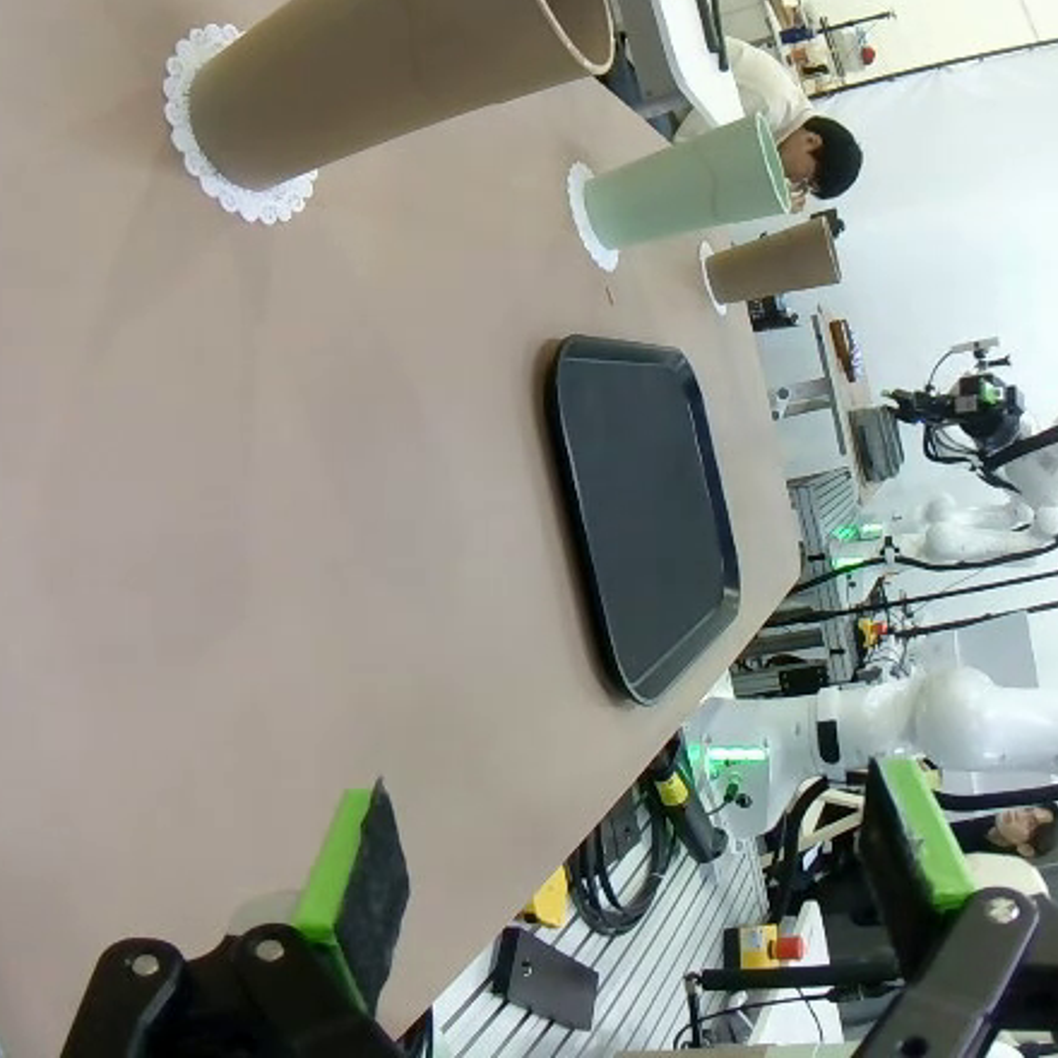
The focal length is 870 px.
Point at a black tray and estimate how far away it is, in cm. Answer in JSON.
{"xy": [626, 407], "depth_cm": 69.7}
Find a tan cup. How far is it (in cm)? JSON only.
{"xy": [472, 10], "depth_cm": 24.6}
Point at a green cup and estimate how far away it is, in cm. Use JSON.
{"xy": [717, 179], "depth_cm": 66.4}
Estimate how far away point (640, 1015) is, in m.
0.803
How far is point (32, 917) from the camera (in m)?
0.180
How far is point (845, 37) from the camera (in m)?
3.705
